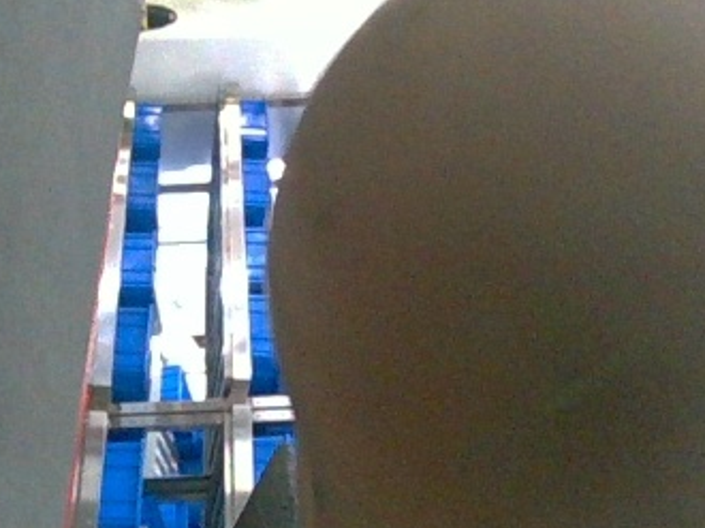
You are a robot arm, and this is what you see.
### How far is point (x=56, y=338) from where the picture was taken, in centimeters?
Approximately 70.0 centimeters

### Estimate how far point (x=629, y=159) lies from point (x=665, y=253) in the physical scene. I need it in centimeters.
Approximately 0.6 centimeters

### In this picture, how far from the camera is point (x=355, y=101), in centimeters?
Approximately 6.1 centimeters

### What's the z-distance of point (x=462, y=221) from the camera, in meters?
Approximately 0.056 meters

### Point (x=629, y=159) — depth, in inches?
Approximately 2.1 inches

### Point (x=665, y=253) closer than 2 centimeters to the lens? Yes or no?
No

